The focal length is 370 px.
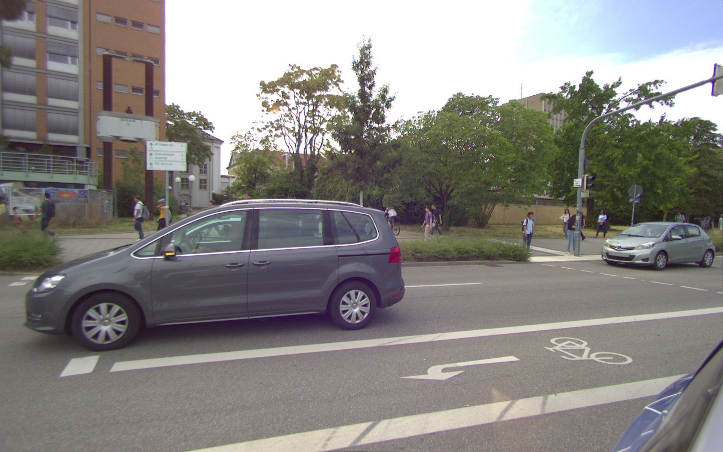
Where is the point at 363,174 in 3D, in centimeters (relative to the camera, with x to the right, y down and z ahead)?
(22, -141, 1171)

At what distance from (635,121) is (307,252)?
34799 mm

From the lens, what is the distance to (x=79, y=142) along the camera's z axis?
4101 cm

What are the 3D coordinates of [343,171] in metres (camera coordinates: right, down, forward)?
(-0.43, -1.55, 11.95)

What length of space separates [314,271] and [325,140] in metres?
7.22

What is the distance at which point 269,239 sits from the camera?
4784 millimetres

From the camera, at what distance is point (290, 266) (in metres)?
4.77

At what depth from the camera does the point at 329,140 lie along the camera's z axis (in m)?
11.4

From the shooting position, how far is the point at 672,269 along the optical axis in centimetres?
1136

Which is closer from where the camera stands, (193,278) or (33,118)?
(193,278)

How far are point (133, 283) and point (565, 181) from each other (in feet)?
114

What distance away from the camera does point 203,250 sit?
486cm

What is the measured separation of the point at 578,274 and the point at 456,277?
3571 mm

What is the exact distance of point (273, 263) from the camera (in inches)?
184

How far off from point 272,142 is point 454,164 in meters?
28.5

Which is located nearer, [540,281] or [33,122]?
[540,281]

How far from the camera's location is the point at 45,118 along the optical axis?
131 ft

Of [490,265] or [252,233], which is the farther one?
[490,265]

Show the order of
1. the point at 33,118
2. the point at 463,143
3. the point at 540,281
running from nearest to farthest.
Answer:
1. the point at 540,281
2. the point at 463,143
3. the point at 33,118

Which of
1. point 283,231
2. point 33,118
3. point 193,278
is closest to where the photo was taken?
point 193,278

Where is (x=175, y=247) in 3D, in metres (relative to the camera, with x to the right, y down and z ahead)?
(-2.25, 0.31, 4.65)

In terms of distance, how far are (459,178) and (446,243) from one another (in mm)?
10891

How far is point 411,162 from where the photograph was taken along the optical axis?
22.5 m
